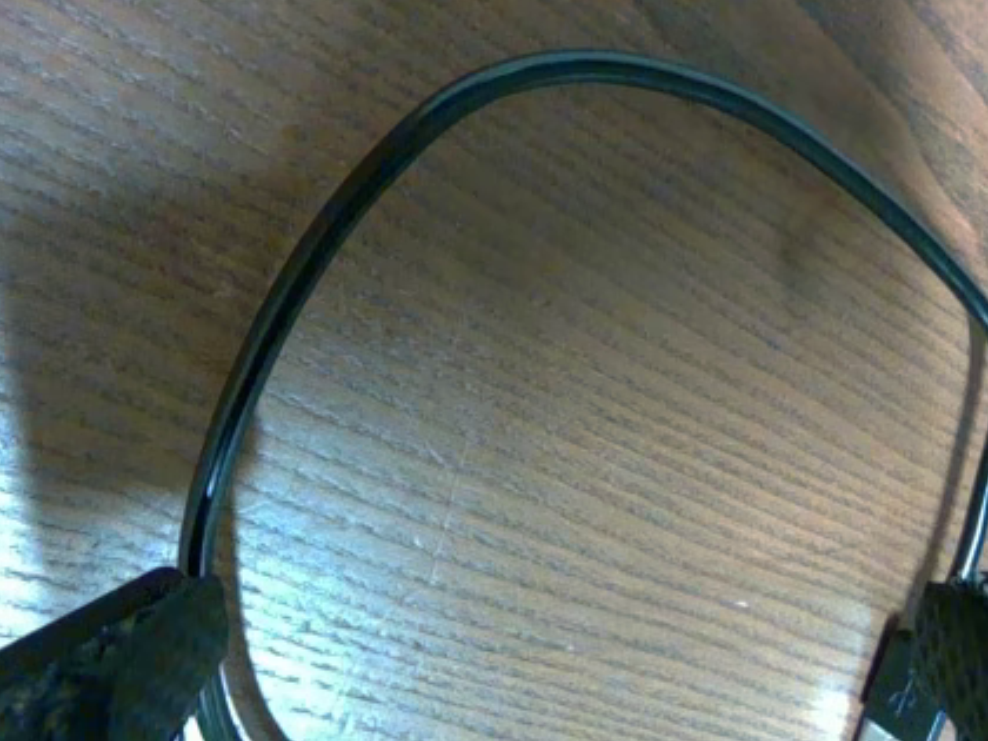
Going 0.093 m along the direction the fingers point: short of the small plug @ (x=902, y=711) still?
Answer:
no
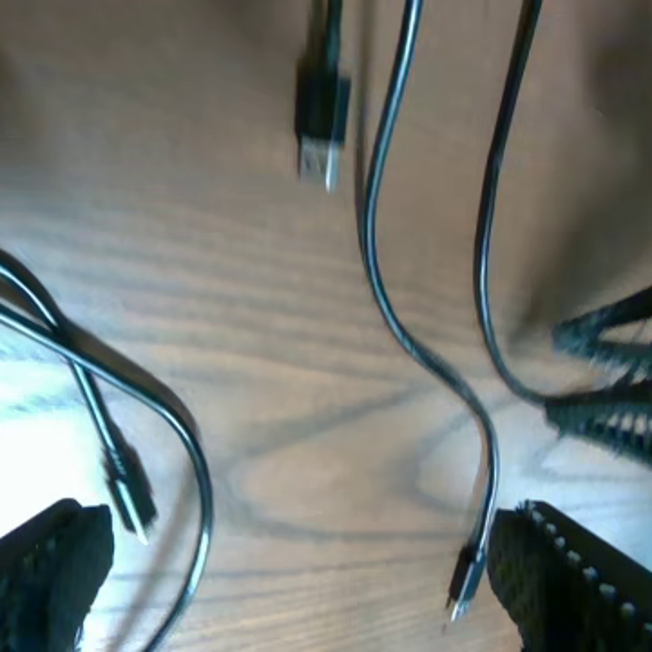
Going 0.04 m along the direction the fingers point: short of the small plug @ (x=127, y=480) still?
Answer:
yes
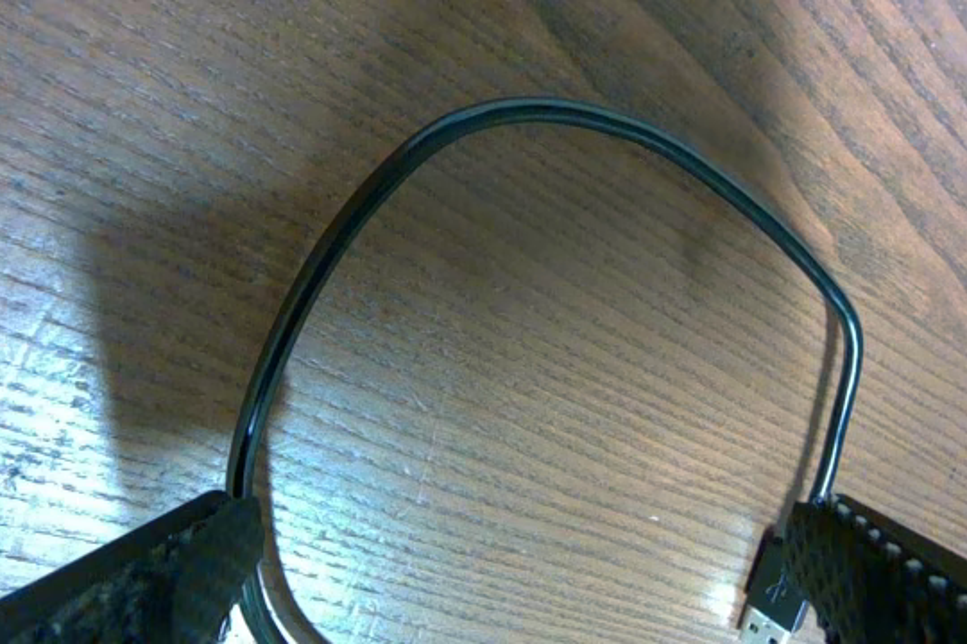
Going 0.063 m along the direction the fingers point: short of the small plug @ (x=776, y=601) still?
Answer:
no
